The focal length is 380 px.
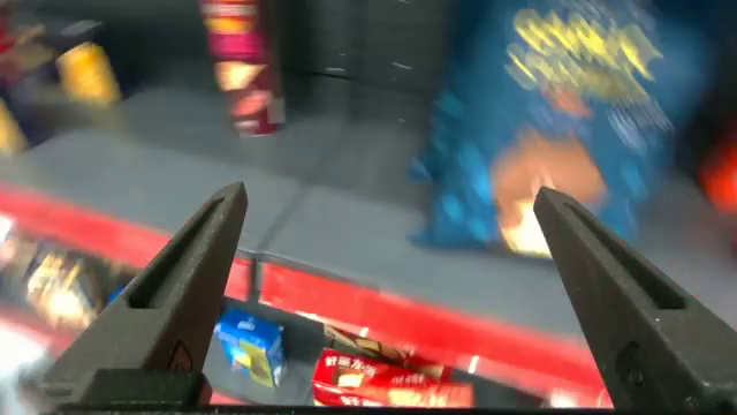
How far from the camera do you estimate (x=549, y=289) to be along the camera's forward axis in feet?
1.086

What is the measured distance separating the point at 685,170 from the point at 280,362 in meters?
0.662

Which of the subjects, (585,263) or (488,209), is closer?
(585,263)

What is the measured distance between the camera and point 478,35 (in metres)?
0.316

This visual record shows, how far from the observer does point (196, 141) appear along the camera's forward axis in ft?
1.665

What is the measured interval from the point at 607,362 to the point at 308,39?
0.513 meters

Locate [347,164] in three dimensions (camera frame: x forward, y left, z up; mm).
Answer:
(476, 24, 53)

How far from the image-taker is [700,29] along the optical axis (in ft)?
1.090

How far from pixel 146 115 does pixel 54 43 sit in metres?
0.149

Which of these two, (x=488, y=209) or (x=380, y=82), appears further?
(x=380, y=82)

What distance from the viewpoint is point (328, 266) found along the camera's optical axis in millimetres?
345

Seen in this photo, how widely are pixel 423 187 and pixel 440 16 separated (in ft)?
0.664

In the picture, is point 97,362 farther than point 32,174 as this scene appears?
No

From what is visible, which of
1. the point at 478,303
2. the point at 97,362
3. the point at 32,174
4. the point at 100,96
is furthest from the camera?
the point at 100,96

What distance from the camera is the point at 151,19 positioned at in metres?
0.561

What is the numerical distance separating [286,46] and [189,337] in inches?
20.21

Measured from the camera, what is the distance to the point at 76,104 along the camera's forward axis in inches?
23.03

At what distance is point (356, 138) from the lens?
1.714 feet

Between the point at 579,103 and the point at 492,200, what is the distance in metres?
0.104

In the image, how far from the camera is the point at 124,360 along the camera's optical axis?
0.213 ft

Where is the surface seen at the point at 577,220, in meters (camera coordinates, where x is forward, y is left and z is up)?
(0.103, -0.058, -0.004)

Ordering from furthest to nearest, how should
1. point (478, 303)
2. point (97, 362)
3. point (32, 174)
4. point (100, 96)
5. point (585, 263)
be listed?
point (100, 96) > point (32, 174) > point (478, 303) > point (585, 263) > point (97, 362)

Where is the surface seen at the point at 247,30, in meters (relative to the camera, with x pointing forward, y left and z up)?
(0.427, 0.136, 0.199)
